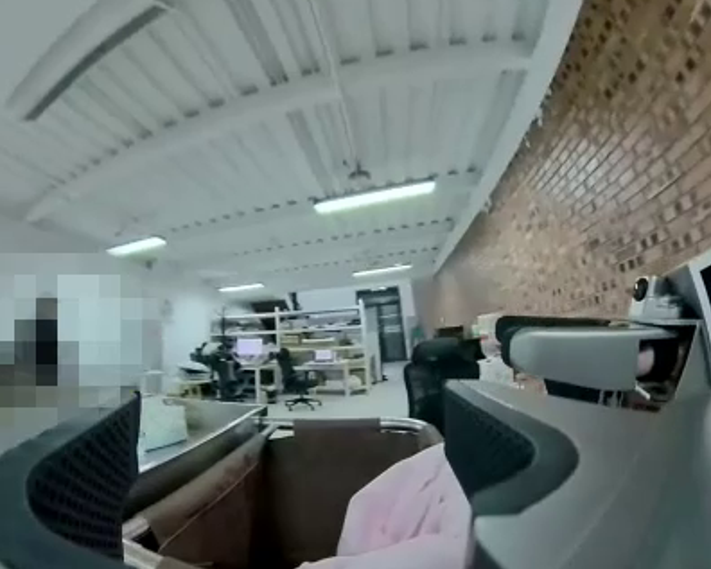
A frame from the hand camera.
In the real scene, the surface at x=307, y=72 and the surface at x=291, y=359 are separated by 16.1 ft, point to point.
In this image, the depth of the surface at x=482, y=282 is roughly 11.3 ft.
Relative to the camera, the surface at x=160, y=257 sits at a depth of 13.8 ft.
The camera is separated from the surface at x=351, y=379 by 18.1 ft.
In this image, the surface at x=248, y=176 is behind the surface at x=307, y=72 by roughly 3.5 ft.
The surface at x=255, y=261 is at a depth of 15.7 ft.
